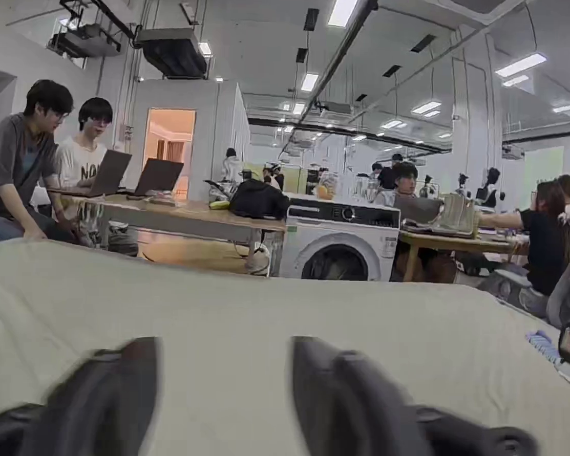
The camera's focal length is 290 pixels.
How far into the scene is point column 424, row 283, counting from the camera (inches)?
Somewhere near 47.1 inches.
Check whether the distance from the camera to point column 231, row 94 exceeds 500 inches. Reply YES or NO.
NO
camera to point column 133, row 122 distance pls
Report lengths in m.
Its depth is about 5.520 meters.
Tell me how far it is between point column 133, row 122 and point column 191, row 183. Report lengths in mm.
roughly 1942 millimeters
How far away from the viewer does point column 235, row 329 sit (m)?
Somewhere near 0.601 meters.
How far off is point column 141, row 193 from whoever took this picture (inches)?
It's about 52.9 inches away.
